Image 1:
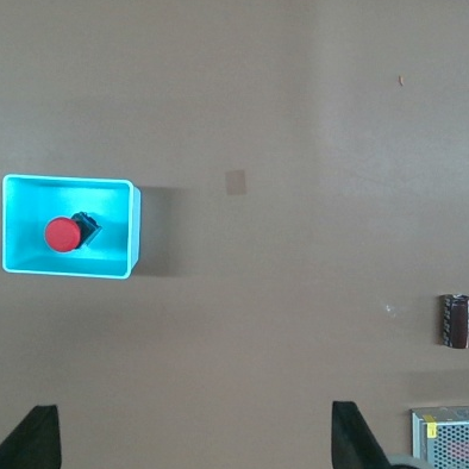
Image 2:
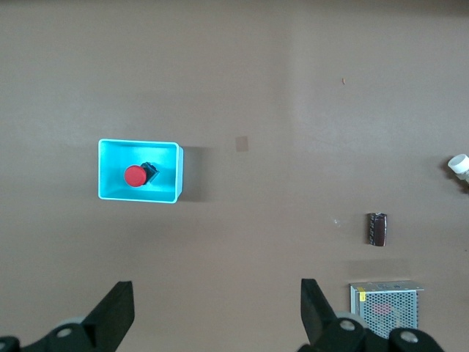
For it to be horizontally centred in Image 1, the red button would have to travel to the right.
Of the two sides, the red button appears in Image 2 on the left.
